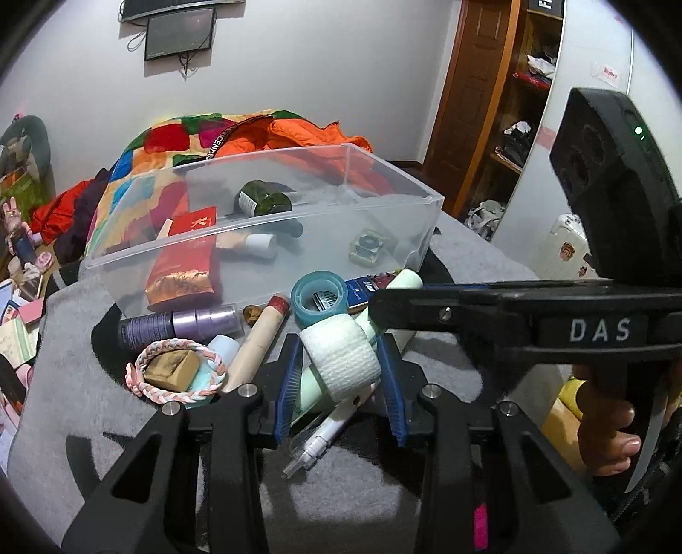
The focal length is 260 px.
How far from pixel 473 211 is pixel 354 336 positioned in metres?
1.58

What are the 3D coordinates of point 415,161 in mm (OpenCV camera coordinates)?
(740, -1138, 2375)

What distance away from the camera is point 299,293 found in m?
0.17

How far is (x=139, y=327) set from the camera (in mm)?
125

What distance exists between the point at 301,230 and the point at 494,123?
4.593 ft

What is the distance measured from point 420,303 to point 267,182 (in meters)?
0.24

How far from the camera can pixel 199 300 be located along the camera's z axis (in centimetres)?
15.7

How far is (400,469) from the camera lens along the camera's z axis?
0.342 ft

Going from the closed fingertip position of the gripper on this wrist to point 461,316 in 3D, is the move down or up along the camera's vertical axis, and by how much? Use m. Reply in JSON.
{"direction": "up", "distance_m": 0.020}

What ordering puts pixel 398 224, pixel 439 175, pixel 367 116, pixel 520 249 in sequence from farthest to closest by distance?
pixel 439 175 > pixel 367 116 > pixel 520 249 > pixel 398 224

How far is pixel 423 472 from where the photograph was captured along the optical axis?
0.335 ft

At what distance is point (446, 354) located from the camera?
0.17 m

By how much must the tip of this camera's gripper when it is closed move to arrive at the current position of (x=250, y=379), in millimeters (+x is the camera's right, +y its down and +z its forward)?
(-50, 23, 1)

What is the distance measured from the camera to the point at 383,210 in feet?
0.57

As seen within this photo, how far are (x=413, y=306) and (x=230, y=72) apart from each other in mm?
1734

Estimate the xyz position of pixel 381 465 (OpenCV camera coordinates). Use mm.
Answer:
(20, 96, 107)

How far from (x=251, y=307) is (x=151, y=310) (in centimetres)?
7.2

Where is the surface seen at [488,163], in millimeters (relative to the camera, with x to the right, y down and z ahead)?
(826, -630, 1208)

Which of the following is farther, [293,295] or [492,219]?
[492,219]

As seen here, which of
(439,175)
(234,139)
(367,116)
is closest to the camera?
(234,139)

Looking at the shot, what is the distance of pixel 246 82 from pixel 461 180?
1.81 m

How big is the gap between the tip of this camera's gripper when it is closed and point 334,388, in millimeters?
33

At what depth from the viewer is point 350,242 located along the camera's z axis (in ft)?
0.60

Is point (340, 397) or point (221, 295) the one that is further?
point (221, 295)

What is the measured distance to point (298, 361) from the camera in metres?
0.10

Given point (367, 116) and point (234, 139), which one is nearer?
point (234, 139)

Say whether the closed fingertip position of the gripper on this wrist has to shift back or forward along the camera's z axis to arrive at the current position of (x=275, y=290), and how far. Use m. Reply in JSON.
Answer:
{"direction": "forward", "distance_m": 0.051}
